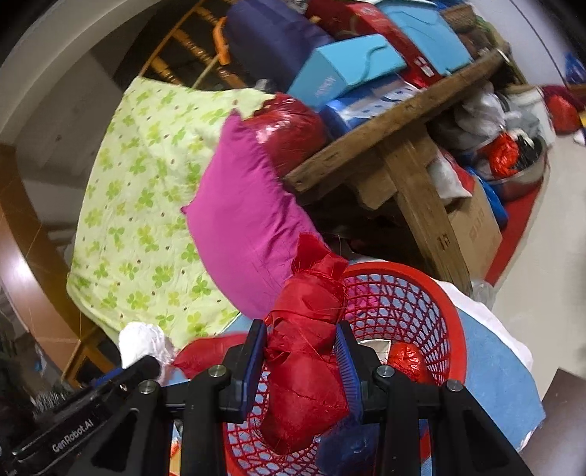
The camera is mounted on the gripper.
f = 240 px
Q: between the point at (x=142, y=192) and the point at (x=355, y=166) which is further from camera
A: The point at (x=142, y=192)
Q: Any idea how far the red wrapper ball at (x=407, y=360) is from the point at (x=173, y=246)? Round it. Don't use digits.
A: One hundred eight centimetres
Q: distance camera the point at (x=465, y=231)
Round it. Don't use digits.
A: Fifty-eight centimetres
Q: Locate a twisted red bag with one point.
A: (x=307, y=350)
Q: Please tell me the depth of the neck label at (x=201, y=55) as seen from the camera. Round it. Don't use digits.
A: No neck label in view
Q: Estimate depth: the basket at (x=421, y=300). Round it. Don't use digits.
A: Eighteen centimetres
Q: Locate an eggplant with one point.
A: Not in view
